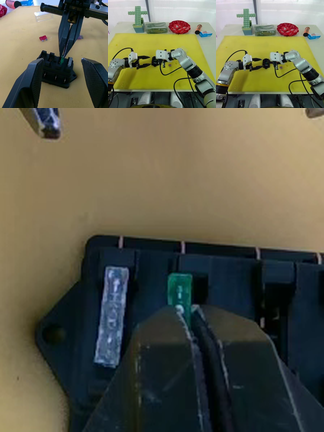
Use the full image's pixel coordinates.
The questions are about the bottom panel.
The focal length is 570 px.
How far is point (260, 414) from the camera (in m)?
0.07
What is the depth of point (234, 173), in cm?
14.6
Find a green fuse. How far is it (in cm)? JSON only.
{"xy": [179, 292], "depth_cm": 12.1}
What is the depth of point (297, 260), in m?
0.14
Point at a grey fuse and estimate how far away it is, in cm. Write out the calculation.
Pixel: (112, 318)
Edge pixels: (106, 367), (118, 267)
Apparent size = sqrt((118 - 106)**2 + (367 - 267)**2) = 101 px
Actual size ~ 2.2 cm
Depth = focal length * actual size / apparent size = 570 * 2.2 / 101 = 12.4 cm
